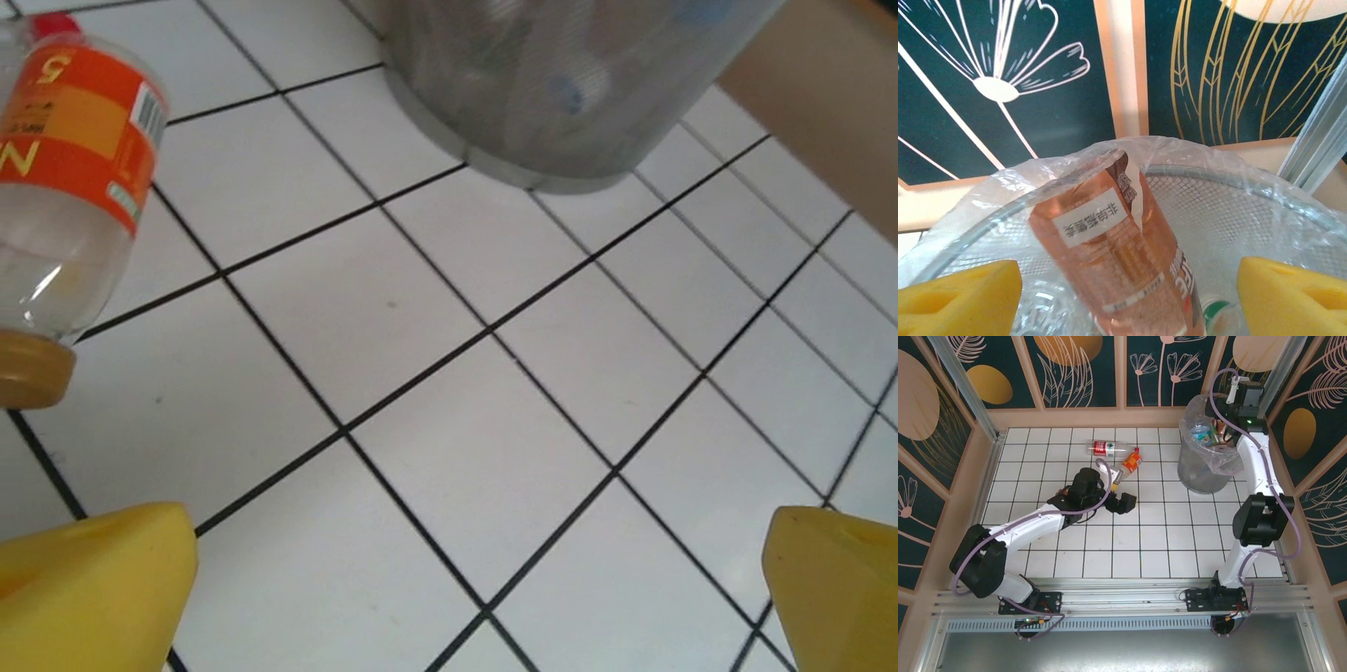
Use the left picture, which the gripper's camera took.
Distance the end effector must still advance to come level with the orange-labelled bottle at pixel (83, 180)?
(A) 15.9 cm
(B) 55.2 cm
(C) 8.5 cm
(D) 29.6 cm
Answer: A
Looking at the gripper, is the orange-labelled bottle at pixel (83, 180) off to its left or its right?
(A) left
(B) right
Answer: A
